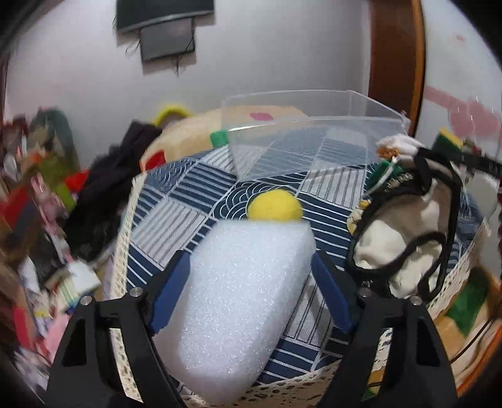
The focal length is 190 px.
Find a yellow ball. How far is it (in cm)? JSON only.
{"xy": [274, 204], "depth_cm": 15.9}
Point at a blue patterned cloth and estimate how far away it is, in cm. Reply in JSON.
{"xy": [185, 196], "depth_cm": 22.6}
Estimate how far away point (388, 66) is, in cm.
125.2
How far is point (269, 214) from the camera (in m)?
0.16
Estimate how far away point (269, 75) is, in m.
1.39
